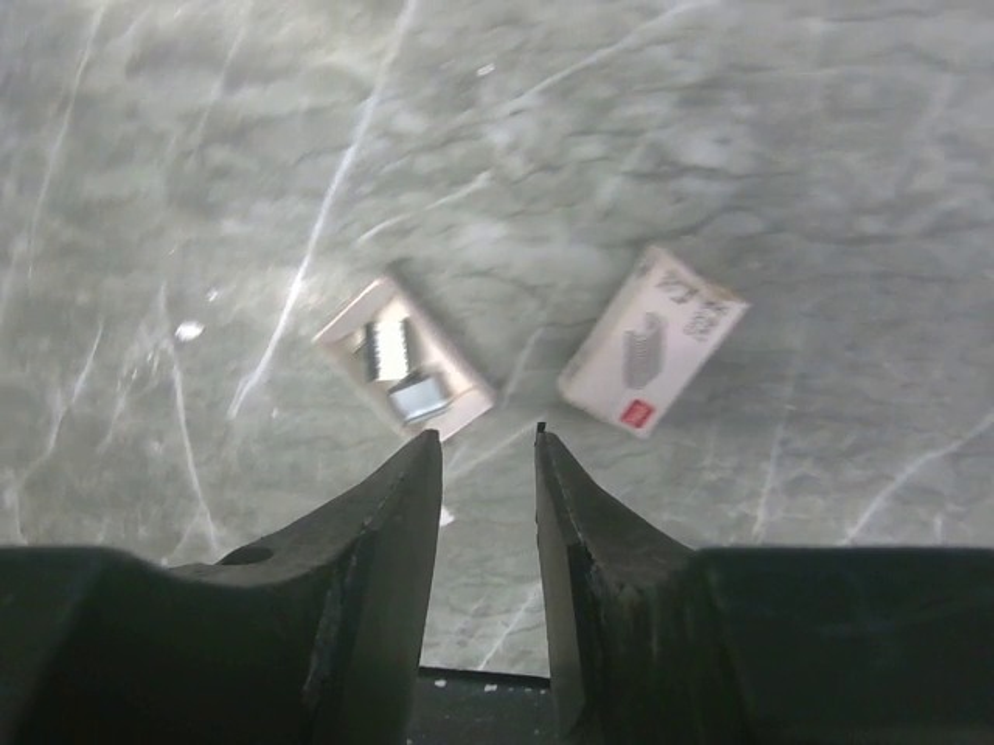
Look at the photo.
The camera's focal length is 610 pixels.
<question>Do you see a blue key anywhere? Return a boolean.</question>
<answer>False</answer>
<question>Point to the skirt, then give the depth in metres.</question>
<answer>Not in this picture.</answer>
